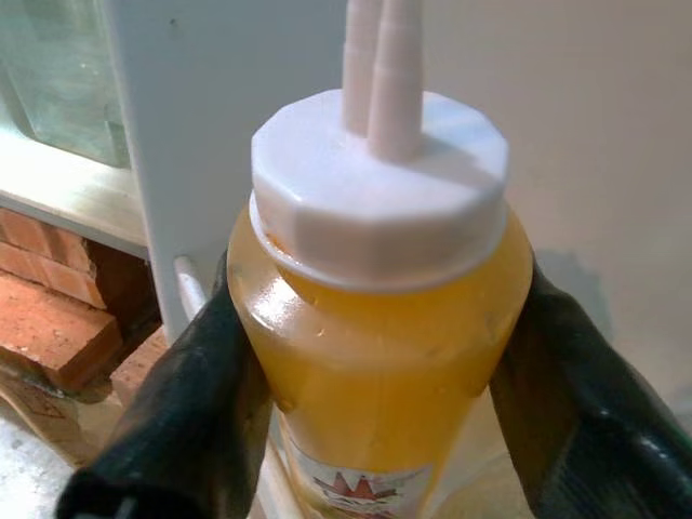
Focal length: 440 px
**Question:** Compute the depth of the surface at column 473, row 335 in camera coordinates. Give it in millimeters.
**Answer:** About 61 mm.

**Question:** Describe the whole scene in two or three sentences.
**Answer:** Two dark gripper fingers are on either side of a bottle of yellow-orange liquid with a white cap and pale nozzles. Behind it is a plain, light-coloured surface. On the left are reddish bricks below a pale ledge, with a greenish glassy area above.

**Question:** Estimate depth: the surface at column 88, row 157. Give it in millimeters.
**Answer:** About 491 mm.

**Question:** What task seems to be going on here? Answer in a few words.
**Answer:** Gripping a squeeze bottle

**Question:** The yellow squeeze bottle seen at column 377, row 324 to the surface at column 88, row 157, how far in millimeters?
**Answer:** About 535 mm.

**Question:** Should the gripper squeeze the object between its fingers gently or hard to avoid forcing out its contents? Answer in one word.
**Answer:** Gently

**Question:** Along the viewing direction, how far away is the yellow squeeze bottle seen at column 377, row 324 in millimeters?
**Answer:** About 59 mm.

